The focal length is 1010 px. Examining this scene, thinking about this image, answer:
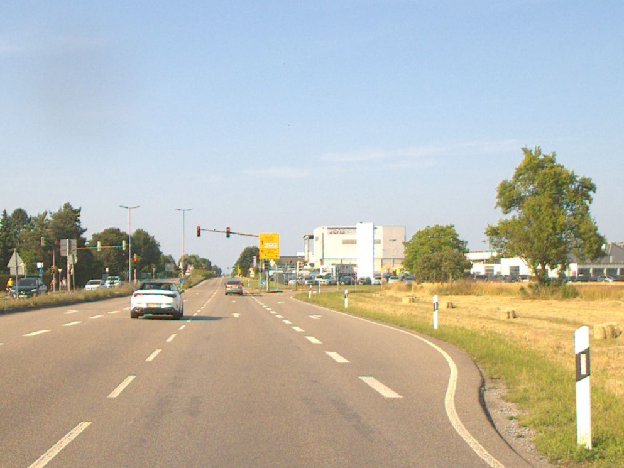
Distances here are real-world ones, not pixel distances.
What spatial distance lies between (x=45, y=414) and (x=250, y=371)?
6187 millimetres

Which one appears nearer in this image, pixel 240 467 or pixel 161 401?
pixel 240 467

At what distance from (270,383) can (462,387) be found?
282 centimetres

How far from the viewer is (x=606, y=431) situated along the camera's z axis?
417 inches

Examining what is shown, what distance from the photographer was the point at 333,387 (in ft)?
47.6

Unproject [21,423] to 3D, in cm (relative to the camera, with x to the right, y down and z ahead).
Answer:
(-299, 186, 1021)

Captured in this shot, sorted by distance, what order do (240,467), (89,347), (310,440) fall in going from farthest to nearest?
1. (89,347)
2. (310,440)
3. (240,467)

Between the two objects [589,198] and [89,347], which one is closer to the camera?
[89,347]

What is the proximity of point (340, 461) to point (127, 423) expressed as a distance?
2.83 metres

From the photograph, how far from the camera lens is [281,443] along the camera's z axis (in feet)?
30.9

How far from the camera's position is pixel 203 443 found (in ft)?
30.6

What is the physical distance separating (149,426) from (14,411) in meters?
1.97

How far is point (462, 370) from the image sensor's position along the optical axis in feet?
59.8

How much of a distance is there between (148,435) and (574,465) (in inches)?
156

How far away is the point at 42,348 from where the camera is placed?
69.5 feet

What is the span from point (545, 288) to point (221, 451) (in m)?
59.3

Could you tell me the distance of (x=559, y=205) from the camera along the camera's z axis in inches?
2571

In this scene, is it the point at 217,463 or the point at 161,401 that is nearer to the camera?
the point at 217,463

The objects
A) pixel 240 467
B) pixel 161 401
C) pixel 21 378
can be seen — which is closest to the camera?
pixel 240 467

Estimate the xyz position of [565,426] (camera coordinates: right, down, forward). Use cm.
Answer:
(268, 195, 1085)

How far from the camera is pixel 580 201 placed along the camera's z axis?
2548 inches

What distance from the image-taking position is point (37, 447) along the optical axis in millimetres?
8746

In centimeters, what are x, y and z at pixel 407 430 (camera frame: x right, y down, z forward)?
(97, 191, 1034)
